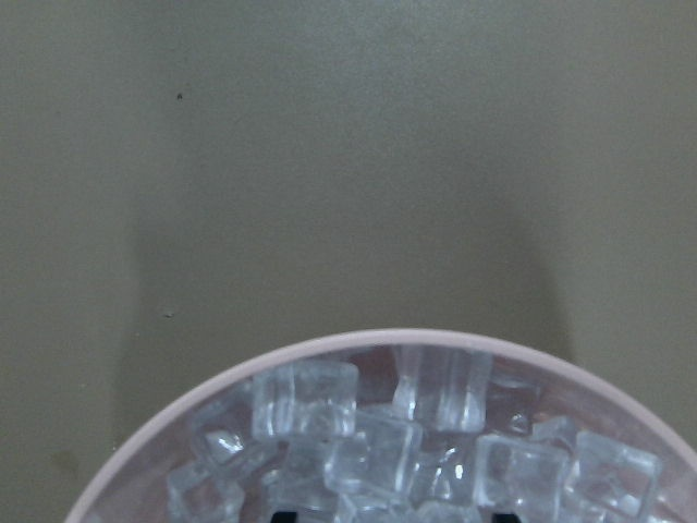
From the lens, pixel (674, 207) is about 21.9 centimeters away.
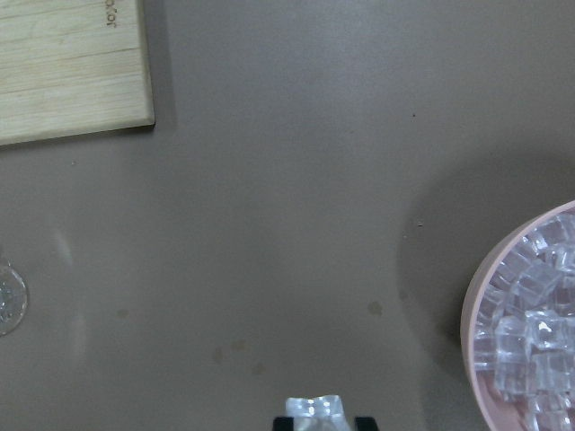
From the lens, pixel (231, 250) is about 37.1 centimeters away.
